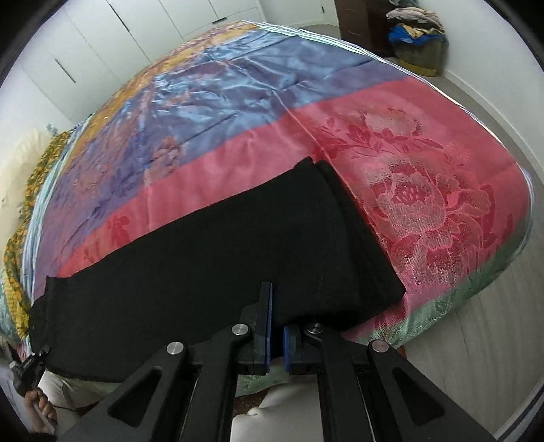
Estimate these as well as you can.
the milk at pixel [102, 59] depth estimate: Can't see any milk
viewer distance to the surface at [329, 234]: 5.1 in
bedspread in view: Yes
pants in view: Yes
